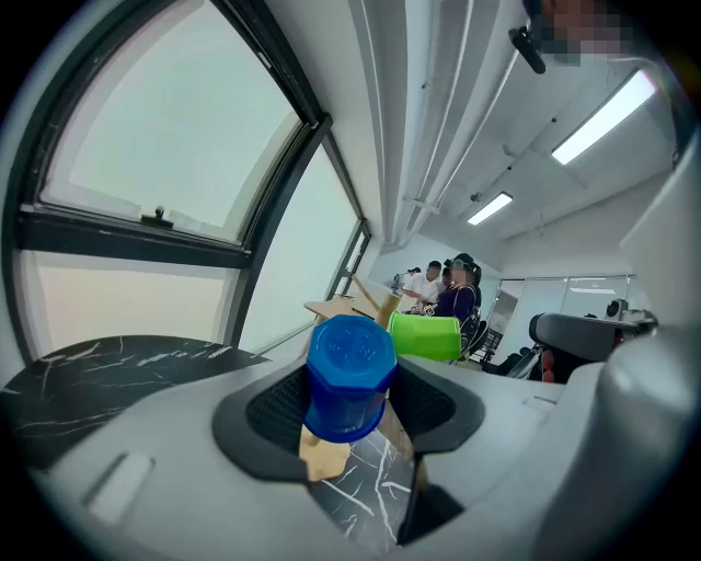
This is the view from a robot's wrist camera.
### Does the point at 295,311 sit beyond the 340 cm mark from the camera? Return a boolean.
false

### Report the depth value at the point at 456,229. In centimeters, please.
I'd estimate 383.8 cm.

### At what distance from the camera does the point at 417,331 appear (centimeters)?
17.0 cm or so.

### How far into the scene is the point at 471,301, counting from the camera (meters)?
Estimated at 1.140 m.

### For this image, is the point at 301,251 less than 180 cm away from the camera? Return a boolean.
true

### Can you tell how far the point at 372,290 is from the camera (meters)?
That's 1.301 m.

